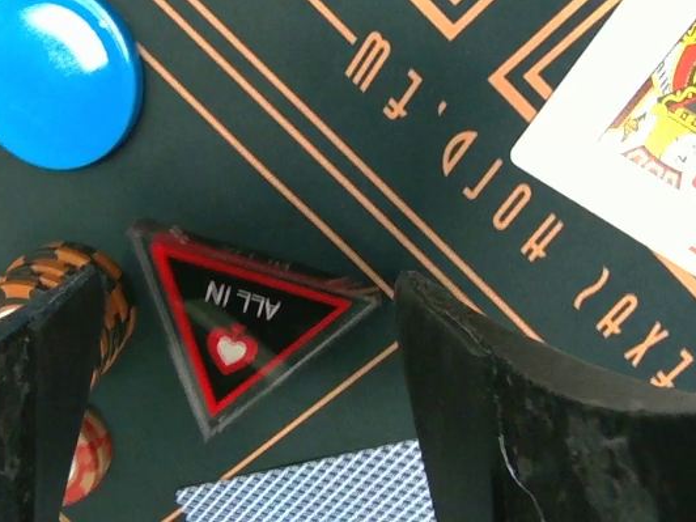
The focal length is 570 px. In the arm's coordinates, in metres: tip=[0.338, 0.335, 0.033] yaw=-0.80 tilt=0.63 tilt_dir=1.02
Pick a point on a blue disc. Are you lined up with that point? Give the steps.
Blue disc: pixel (50, 50)
Spot straight below the gripper: (256, 274)
Offset right in the image ≈ -0.053 m
Offset up in the image ≈ 0.060 m
Image right, in the arm's axes = (cos(yaw), sin(yaw)) = (cos(-0.80), sin(-0.80)) = (0.697, -0.717)
Image up, in the arm's axes = (-sin(yaw), cos(yaw)) = (0.717, 0.697)
Move = offset right × image right + offset up × image up = -0.053 × (0.697, -0.717) + 0.060 × (0.717, 0.697) = (0.006, 0.080) m
New position = tip + move = (0.338, 0.335) + (0.006, 0.080) = (0.344, 0.415) m
Distance to move = √(0.006² + 0.080²) = 0.080 m
Lined up (within 0.02 m)? 0.080 ≥ 0.02, so no
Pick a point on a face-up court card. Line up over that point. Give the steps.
Face-up court card: pixel (674, 135)
Spot straight below the gripper: (256, 274)
Offset right in the image ≈ 0.099 m
Offset up in the image ≈ 0.039 m
Image right, in the arm's axes = (cos(yaw), sin(yaw)) = (cos(-0.80), sin(-0.80)) = (0.697, -0.717)
Image up, in the arm's axes = (-sin(yaw), cos(yaw)) = (0.717, 0.697)
Move = offset right × image right + offset up × image up = 0.099 × (0.697, -0.717) + 0.039 × (0.717, 0.697) = (0.097, -0.044) m
New position = tip + move = (0.338, 0.335) + (0.097, -0.044) = (0.435, 0.291) m
Distance to move = √(0.097² + (-0.044)²) = 0.107 m
Lined up already (within 0.02 m)? 0.107 ≥ 0.02, so no
